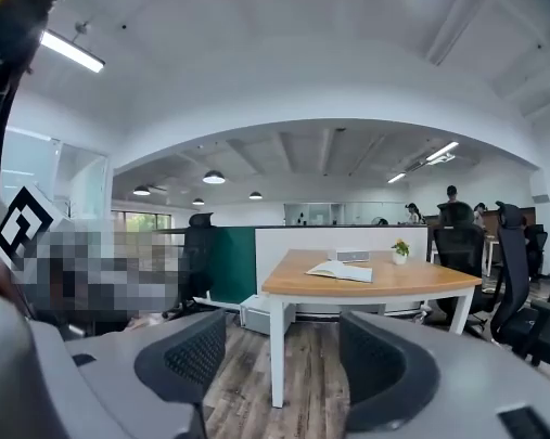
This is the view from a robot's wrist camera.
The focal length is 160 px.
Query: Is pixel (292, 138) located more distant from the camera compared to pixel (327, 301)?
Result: yes
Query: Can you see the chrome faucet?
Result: no
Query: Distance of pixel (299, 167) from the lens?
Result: 6.38 m
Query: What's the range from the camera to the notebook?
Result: 0.75 m
